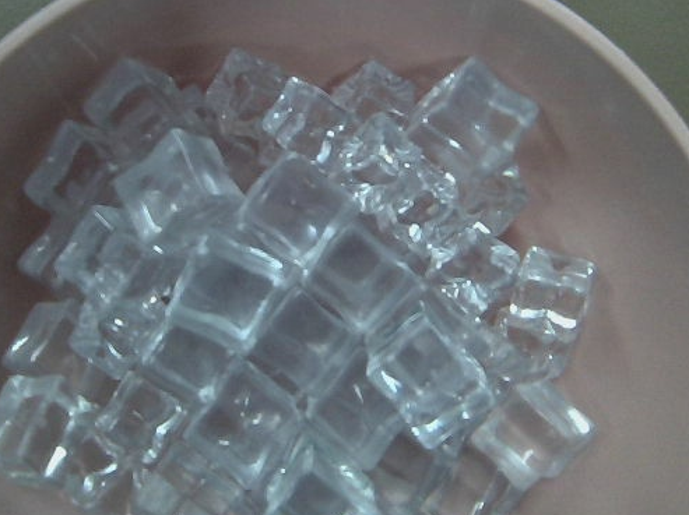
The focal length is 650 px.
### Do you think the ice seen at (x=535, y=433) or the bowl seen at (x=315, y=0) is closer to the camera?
It looks like the bowl is nearer.

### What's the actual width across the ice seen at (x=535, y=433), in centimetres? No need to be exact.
Just about 3 centimeters.

